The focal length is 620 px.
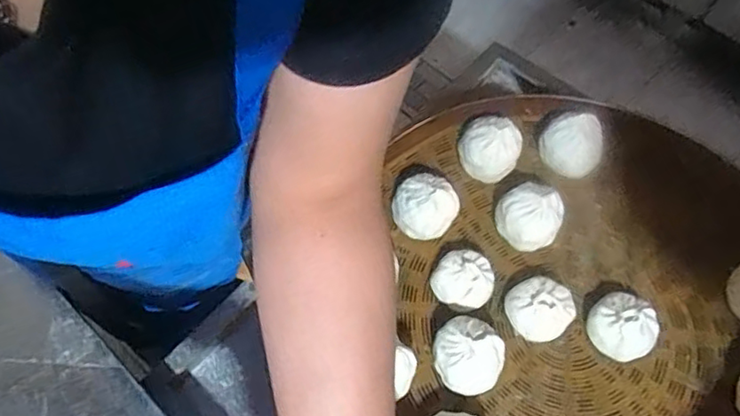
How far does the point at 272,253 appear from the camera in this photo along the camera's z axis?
0.35m

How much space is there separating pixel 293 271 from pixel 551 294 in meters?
0.32

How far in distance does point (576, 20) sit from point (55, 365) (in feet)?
5.40

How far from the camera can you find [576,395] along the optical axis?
1.873ft

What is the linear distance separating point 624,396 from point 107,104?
0.52 m

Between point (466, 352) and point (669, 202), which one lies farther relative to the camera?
point (669, 202)

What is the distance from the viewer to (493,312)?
60.4 cm

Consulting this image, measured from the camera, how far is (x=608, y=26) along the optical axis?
5.678ft

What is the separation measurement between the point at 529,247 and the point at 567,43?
134.6 centimetres

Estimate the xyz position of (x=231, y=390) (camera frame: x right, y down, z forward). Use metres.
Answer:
(-0.141, 0.185, 0.622)

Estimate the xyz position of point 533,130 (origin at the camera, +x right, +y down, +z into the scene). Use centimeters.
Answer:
(18.2, -8.6, 69.8)

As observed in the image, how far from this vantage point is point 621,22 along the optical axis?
1.72 meters

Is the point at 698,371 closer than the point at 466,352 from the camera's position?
No

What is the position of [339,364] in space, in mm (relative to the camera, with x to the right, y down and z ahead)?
(-16, 85, 333)

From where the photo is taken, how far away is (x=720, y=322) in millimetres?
605

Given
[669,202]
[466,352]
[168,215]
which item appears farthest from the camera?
[669,202]

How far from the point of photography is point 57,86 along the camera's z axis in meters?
0.21

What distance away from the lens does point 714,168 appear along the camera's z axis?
0.68 metres

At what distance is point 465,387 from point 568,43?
1.48m

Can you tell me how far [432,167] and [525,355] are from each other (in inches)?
8.51

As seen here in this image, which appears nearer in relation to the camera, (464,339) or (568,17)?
(464,339)

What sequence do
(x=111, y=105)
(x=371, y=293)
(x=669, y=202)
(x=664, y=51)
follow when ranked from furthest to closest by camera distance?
(x=664, y=51) > (x=669, y=202) > (x=371, y=293) > (x=111, y=105)

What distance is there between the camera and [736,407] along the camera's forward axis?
56.3cm
